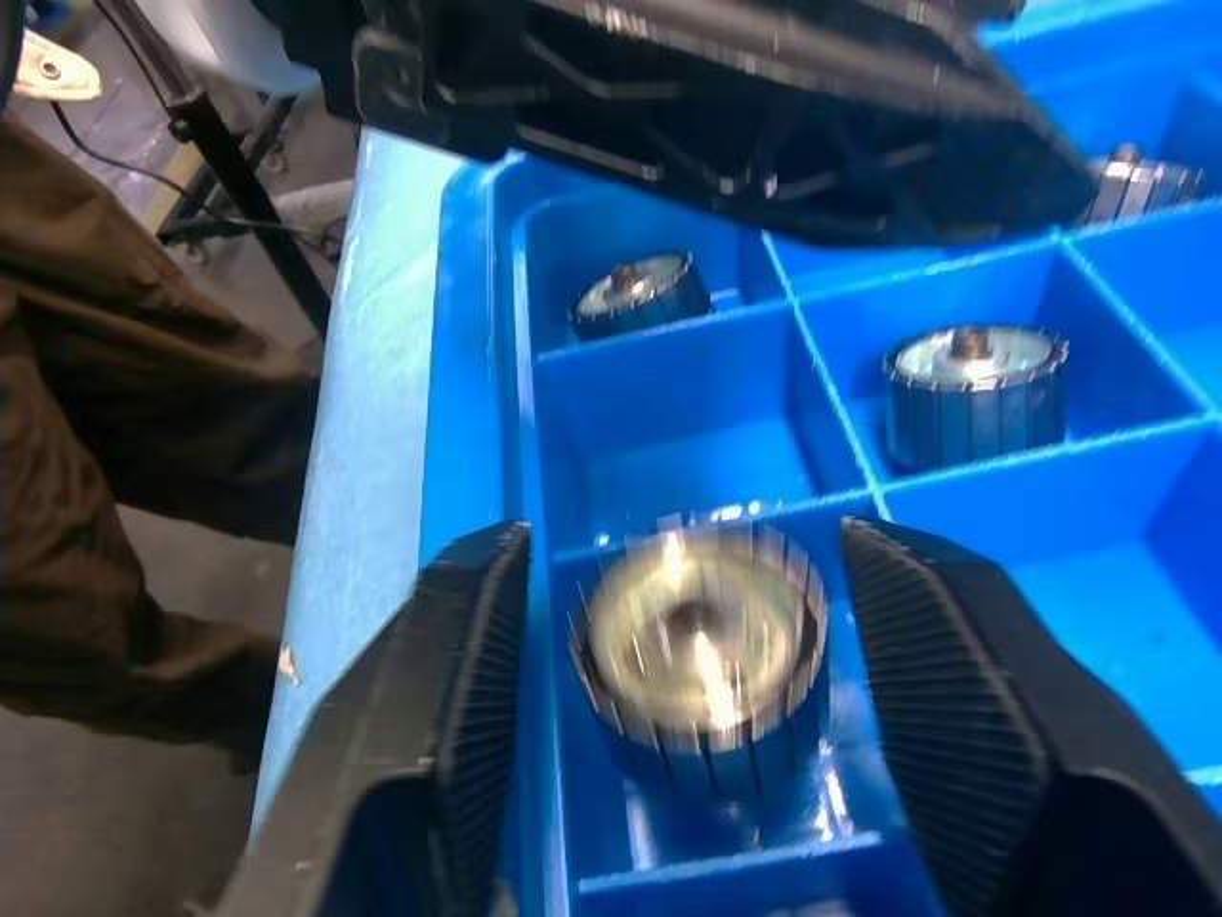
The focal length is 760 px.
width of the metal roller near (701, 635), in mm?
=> ~34 millimetres
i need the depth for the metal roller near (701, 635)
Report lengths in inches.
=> ~4.3 inches
